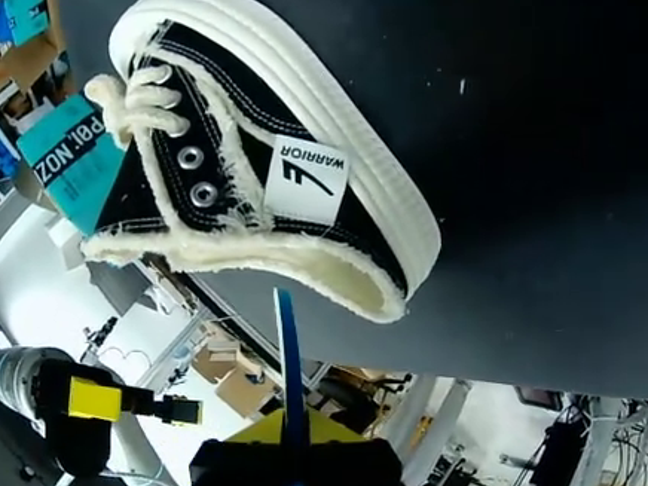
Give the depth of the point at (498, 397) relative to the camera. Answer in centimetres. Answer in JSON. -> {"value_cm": 160.5}
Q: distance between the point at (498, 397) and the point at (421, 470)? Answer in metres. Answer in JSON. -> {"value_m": 0.757}
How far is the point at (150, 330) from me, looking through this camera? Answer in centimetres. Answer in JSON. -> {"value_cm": 279.6}
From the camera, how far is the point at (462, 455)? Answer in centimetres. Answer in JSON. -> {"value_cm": 252.7}
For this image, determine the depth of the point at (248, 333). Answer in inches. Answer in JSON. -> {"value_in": 53.8}
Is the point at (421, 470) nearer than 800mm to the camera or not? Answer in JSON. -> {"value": false}
